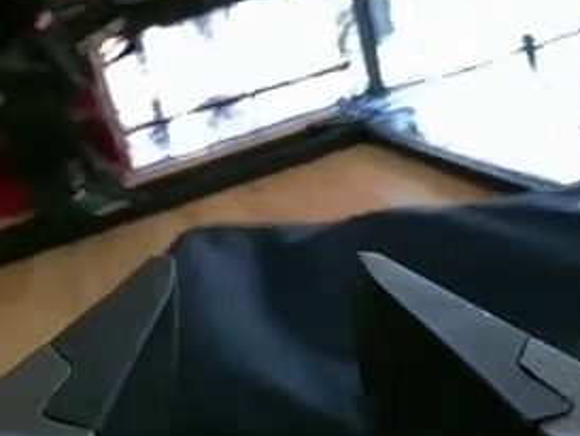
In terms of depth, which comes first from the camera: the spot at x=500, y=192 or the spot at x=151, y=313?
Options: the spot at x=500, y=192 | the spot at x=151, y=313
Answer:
the spot at x=151, y=313
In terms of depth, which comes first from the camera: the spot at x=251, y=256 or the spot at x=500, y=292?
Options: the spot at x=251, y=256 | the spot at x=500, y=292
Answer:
the spot at x=500, y=292
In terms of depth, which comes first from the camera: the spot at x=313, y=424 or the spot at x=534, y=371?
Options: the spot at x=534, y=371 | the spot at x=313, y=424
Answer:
the spot at x=534, y=371
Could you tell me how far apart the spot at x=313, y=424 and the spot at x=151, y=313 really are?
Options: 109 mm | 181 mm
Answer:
181 mm
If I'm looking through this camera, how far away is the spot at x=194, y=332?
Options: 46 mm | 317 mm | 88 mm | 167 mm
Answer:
317 mm
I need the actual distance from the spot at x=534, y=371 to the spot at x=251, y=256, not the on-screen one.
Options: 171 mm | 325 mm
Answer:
325 mm
